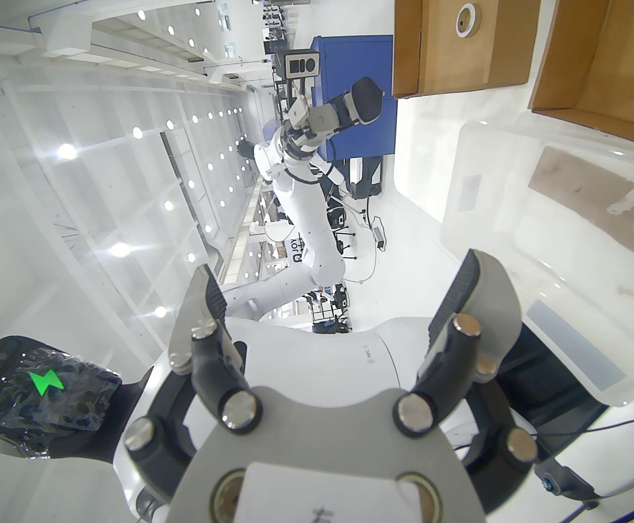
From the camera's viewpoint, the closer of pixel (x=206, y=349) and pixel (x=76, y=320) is pixel (x=206, y=349).
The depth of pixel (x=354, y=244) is eleven feet.
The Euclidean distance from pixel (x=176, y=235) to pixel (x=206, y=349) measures eighteen feet.
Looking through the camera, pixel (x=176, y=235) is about sixteen feet away.
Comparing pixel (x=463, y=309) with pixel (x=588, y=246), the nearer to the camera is pixel (x=463, y=309).
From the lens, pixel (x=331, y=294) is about thirteen feet away.
